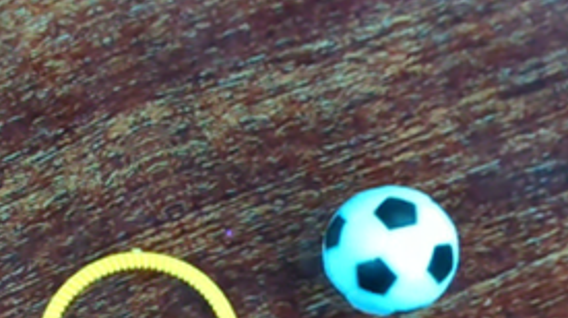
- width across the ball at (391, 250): 1.4 in
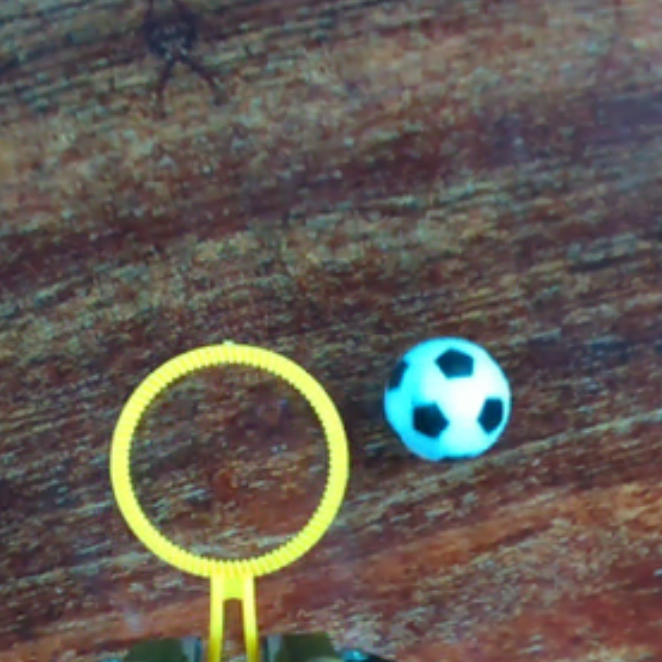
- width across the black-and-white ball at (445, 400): 1.3 in
